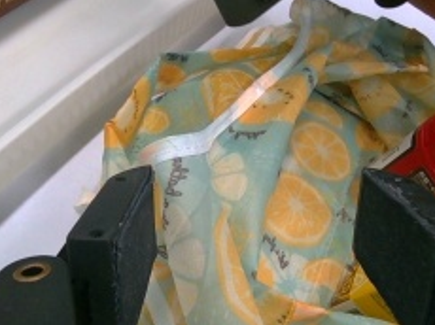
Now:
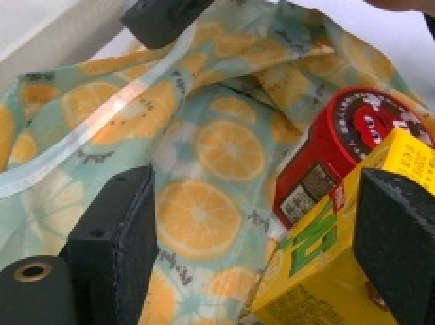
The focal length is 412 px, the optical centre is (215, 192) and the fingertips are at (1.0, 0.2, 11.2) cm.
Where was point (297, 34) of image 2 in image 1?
[391, 51]
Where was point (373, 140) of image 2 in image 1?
out of view
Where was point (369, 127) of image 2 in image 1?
out of view
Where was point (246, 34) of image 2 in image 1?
[350, 44]
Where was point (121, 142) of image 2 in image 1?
[271, 123]
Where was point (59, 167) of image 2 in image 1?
[216, 138]
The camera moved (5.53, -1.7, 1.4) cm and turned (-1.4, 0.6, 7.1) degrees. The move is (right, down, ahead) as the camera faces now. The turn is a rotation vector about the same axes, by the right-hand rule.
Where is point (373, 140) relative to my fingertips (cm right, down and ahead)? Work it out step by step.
Match in image 1: out of view, so can't triangulate
Depth ≈ 20.2 cm
Right of the camera = (x − centre x) × depth ÷ focal length = (373 − 215) × 20.2 ÷ 412 = 7.7 cm
Down from the camera = (y − centre y) × depth ÷ focal length = (140 − 192) × 20.2 ÷ 412 = -2.5 cm
From the fingertips = (right, down, depth) − fingertips = (7.7, -2.5, 20.2) − (1.0, 0.2, 11.2) = (6.7, -2.7, 9.0) cm
Would closing now pinch that exact spot? no
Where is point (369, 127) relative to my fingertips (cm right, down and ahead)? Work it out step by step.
Match in image 1: out of view, so can't triangulate
Depth ≈ 20.5 cm
Right of the camera = (x − centre x) × depth ÷ focal length = (369 − 215) × 20.5 ÷ 412 = 7.7 cm
Down from the camera = (y − centre y) × depth ÷ focal length = (127 − 192) × 20.5 ÷ 412 = -3.2 cm
From the fingertips = (right, down, depth) − fingertips = (7.7, -3.2, 20.5) − (1.0, 0.2, 11.2) = (6.7, -3.4, 9.3) cm
Would closing now pinch that exact spot? no
